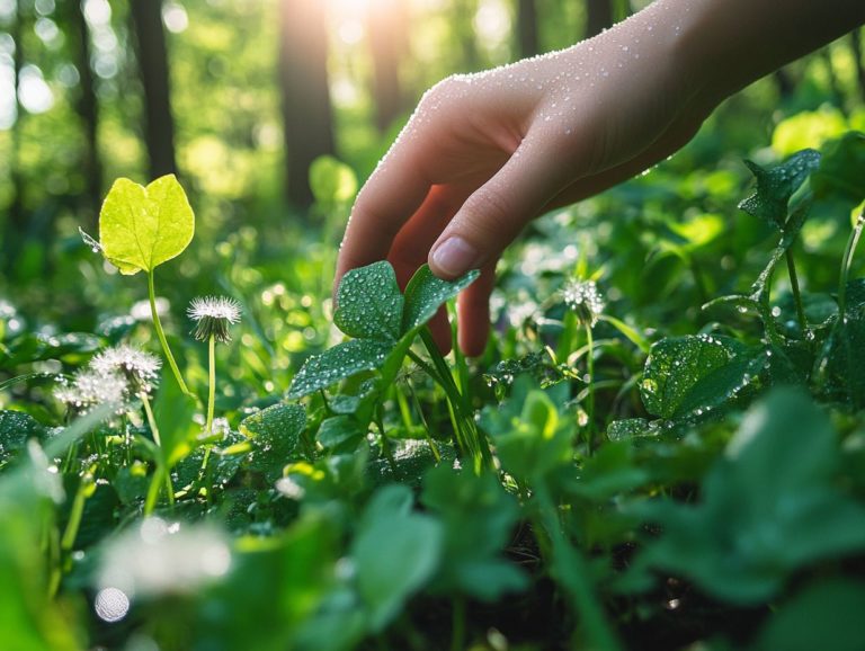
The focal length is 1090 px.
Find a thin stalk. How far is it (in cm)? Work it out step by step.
Location: (590, 386)
Endpoints: (588, 321), (590, 454)
Size in pixels = √((590 - 588)² + (454 - 321)²) = 133 px
Actual size ≈ 5.3 cm
Depth = focal length × actual size / size in pixels = 1090 × 5.3 / 133 = 43.4 cm
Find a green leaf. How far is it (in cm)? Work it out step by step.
Location: (393, 553)
Endpoints: (380, 630), (404, 487)
Size in pixels = √((404 - 380)² + (630 - 487)²) = 145 px
Actual size ≈ 3.7 cm
Depth = focal length × actual size / size in pixels = 1090 × 3.7 / 145 = 27.8 cm
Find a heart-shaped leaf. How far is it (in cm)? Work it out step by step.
Location: (338, 365)
Endpoints: (288, 389), (391, 342)
Size in pixels = √((391 - 288)² + (389 - 342)²) = 113 px
Actual size ≈ 4.0 cm
Depth = focal length × actual size / size in pixels = 1090 × 4.0 / 113 = 38.6 cm
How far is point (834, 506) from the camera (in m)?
0.26
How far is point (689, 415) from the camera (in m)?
0.39
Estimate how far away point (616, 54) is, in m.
0.46
